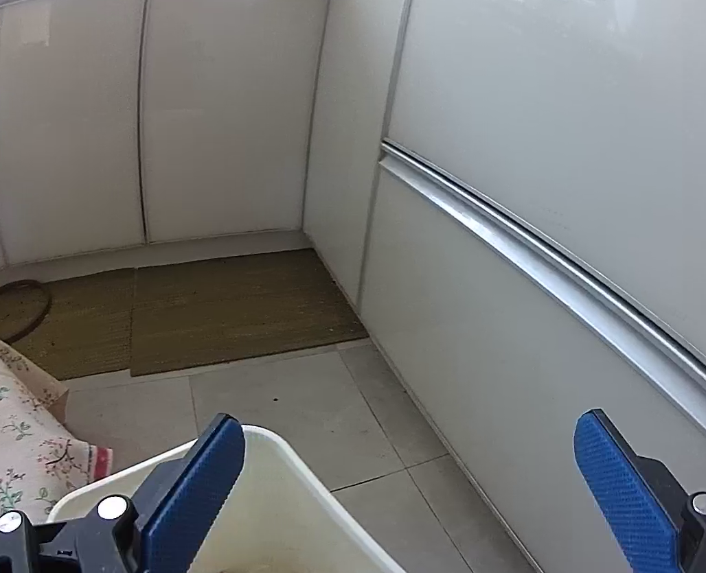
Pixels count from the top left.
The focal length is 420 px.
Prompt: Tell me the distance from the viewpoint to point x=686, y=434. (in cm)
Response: 21.7 cm

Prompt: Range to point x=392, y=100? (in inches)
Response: 22.7 in

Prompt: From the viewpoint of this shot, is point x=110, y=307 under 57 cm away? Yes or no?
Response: no

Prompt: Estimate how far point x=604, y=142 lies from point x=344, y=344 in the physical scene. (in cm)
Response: 64.2 cm

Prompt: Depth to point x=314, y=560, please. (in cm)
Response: 34.9 cm

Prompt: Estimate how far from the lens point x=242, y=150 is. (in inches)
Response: 35.8 in

